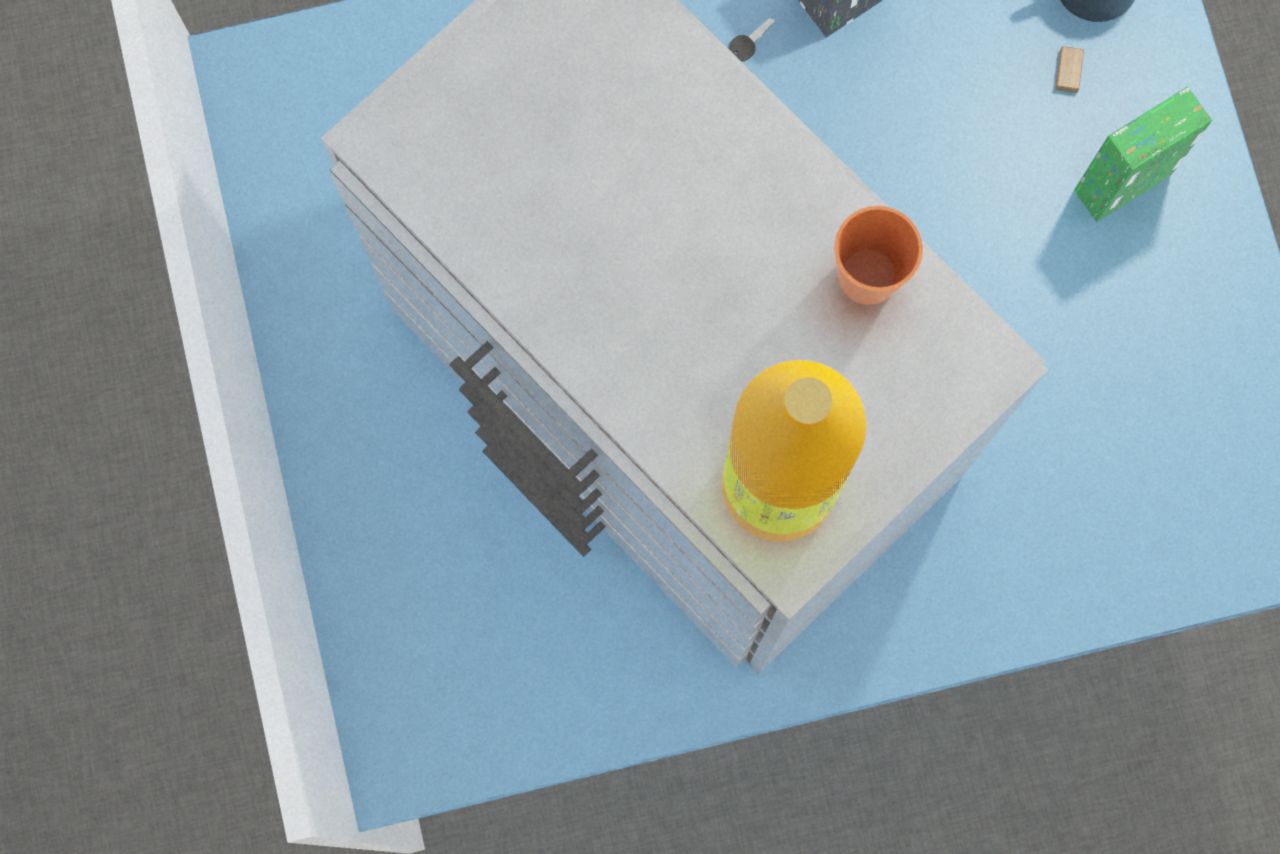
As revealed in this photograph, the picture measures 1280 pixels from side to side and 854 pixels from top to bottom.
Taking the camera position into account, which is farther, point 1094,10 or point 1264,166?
point 1264,166

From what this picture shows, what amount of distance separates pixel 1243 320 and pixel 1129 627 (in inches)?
12.97

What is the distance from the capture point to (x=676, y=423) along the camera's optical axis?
1731 mm

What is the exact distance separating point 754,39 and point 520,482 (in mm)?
522

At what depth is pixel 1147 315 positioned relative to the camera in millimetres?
2239

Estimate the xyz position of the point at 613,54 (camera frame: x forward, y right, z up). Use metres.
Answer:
(1.789, -0.021, 0.295)

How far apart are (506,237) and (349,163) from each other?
0.138 metres

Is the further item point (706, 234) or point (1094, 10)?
point (1094, 10)

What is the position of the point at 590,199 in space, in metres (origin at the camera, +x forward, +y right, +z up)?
(1.766, -0.039, 0.178)

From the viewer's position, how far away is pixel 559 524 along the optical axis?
214.0cm

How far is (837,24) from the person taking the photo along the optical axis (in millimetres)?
2277

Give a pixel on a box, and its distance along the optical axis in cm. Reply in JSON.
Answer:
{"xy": [1142, 154], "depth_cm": 209.3}

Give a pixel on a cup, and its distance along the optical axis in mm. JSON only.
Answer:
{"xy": [876, 253], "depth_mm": 1753}

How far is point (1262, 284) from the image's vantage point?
2.245m

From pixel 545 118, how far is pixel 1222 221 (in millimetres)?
813

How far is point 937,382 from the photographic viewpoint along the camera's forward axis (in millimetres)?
1737

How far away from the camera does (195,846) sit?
2.770m

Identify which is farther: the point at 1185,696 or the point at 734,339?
the point at 1185,696

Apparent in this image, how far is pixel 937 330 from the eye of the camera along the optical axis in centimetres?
174.5
